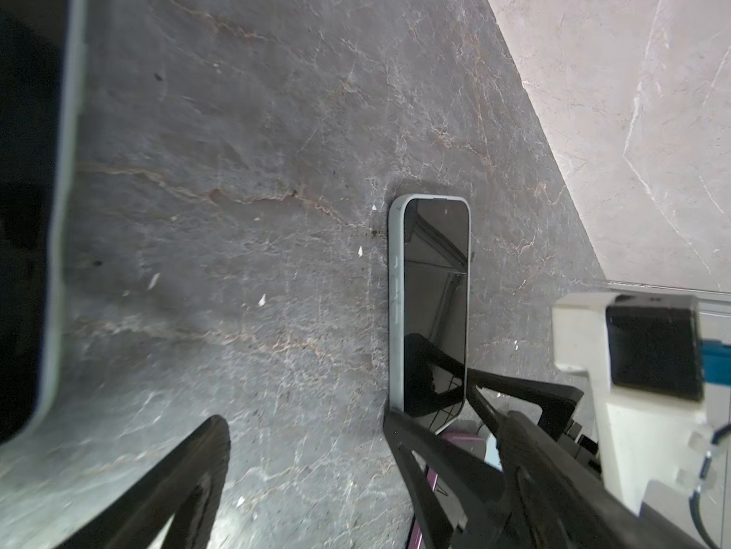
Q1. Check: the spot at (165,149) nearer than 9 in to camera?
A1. yes

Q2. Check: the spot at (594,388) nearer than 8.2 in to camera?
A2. yes

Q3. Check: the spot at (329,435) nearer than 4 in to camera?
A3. no

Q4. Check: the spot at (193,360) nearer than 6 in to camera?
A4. yes

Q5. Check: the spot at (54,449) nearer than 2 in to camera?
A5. no

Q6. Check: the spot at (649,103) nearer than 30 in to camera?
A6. yes

